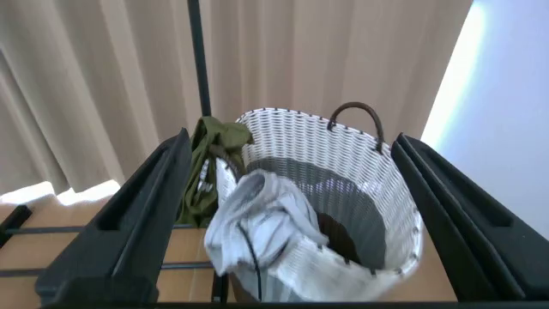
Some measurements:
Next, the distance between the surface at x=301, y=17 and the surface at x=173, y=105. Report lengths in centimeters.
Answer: I'd say 49.2 cm.
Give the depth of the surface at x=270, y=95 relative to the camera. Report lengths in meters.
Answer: Its depth is about 0.962 m.
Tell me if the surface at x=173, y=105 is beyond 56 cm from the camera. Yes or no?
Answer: yes
